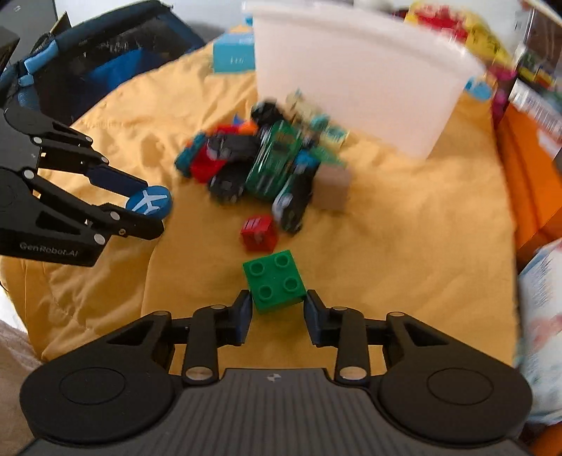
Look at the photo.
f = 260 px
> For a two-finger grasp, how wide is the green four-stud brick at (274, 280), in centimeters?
Roughly 2.8 cm
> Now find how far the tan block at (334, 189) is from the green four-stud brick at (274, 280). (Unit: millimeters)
Roughly 101 mm
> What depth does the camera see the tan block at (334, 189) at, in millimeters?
Roughly 203 mm
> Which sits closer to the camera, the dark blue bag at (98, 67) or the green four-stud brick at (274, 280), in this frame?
The green four-stud brick
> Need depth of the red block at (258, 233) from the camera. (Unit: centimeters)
Roughly 18.0 cm
